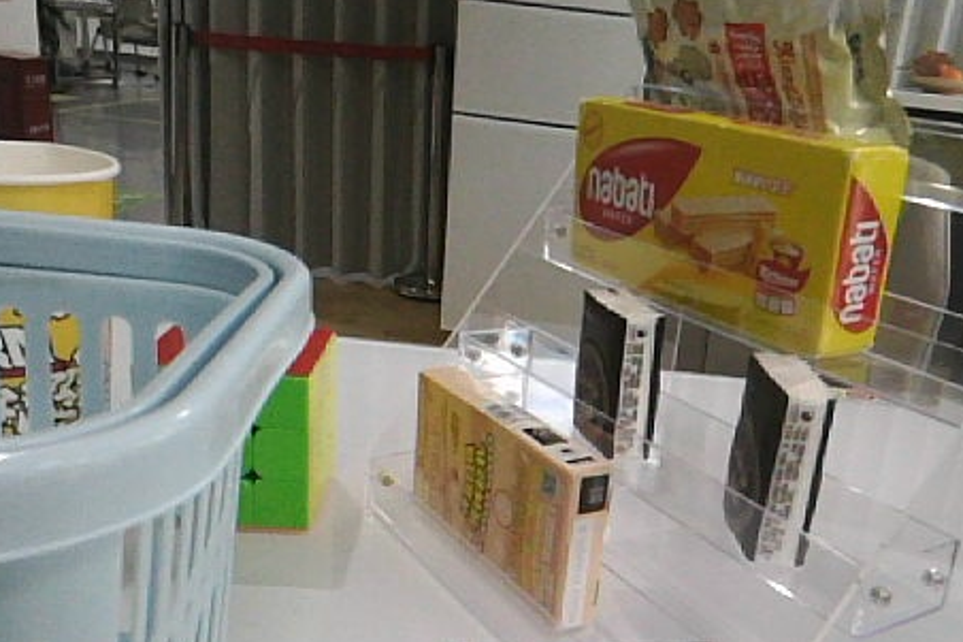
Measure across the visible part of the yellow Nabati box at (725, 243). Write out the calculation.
True size ≈ 9.3 cm
Edge pixels: (713, 319), (747, 121)
Size in pixels = √((747 − 713)² + (319 − 121)²) = 201 px
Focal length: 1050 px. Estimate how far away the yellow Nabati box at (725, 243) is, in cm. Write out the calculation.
Depth = focal length × true size ÷ size in pixels = 1050 × 9.3 ÷ 201 = 48.6 cm
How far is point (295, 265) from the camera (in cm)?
36.3
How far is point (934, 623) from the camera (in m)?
0.555
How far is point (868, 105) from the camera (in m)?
0.499
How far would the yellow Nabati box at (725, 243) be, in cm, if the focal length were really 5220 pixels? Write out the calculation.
Depth = focal length × true size ÷ size in pixels = 5220 × 9.3 ÷ 201 = 241.5 cm
